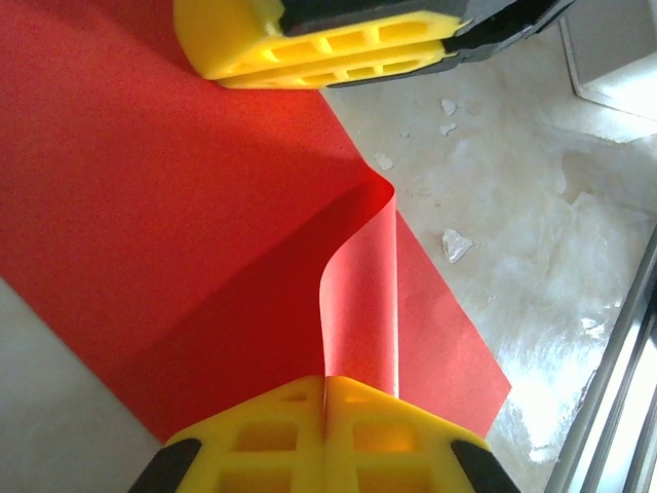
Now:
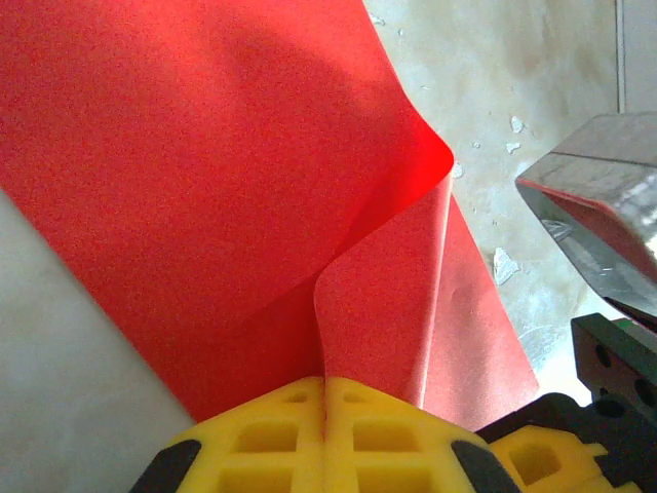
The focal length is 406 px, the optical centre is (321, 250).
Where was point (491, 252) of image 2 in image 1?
[438, 233]
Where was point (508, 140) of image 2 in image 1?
[441, 123]
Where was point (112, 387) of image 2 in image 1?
[64, 410]
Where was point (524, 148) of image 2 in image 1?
[461, 127]
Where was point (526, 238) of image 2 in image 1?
[477, 213]
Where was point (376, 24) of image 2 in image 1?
hidden
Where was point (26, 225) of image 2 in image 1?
out of view
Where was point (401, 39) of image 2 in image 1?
hidden
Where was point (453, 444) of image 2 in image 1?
on the gripper
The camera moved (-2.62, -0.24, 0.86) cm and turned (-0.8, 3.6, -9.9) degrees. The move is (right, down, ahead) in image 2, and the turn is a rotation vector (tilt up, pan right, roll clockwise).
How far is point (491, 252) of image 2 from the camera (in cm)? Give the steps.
In image 1: (438, 233)
Lens distortion: small
Corrected for the turn = (438, 233) rotated by (0.8, -3.6, 9.9) degrees = (413, 246)
Disparity in x = 413 - 491 = -78 px
Pixels from centre = 413 - 321 = 92 px
Depth = (focal length · move right - pixels from centre · move ahead) / disparity = (406 · (-2.62) - 92 · 0.86) / (-78) = (-1063.72 - 79.12) / (-78) = -1142.84 / (-78) = 14.7 cm
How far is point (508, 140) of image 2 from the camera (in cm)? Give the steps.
In image 1: (441, 123)
Lens distortion: small
Corrected for the turn = (441, 123) rotated by (0.8, -3.6, 9.9) degrees = (434, 139)
Disparity in x = 434 - 508 = -74 px
Pixels from centre = 434 - 321 = 113 px
Depth = (focal length · move right - pixels from centre · move ahead) / disparity = (406 · (-2.62) - 113 · 0.86) / (-74) = (-1063.72 - 97.18) / (-74) = -1160.9 / (-74) = 15.7 cm
